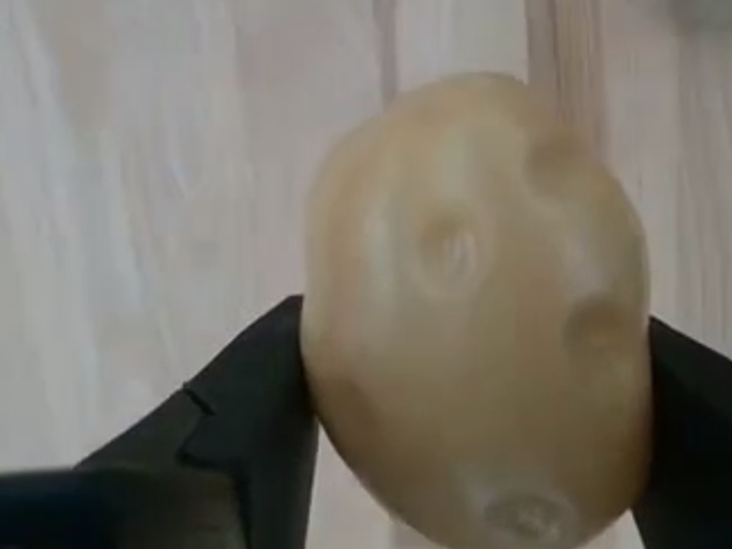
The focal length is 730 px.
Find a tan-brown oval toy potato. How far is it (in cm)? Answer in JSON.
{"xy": [475, 351], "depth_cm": 7.9}
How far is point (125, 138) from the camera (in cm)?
25.2
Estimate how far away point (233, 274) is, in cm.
26.1
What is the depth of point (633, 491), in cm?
8.5
